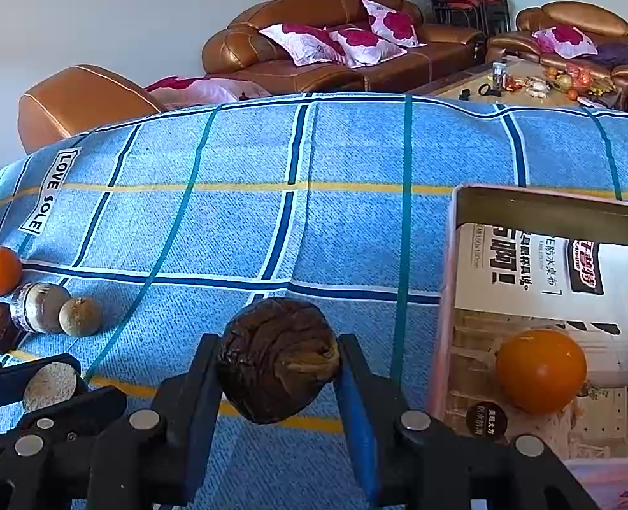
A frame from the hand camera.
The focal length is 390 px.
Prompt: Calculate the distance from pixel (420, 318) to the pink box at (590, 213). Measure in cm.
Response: Just about 12.0 centimetres.

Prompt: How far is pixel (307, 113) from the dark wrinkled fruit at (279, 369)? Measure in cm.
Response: ~22.7 centimetres

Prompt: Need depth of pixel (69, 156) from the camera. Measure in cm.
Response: Somewhere near 32.0 centimetres.

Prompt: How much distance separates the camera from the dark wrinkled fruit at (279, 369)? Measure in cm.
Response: It's 10.1 centimetres away.

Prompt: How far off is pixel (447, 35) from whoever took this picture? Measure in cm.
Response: That's 274.0 centimetres.

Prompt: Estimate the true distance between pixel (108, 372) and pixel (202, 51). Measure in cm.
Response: Roughly 251.4 centimetres in a straight line.

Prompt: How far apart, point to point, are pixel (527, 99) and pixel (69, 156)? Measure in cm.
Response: About 158.4 centimetres.

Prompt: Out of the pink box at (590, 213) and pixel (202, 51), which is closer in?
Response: The pink box at (590, 213) is nearer.

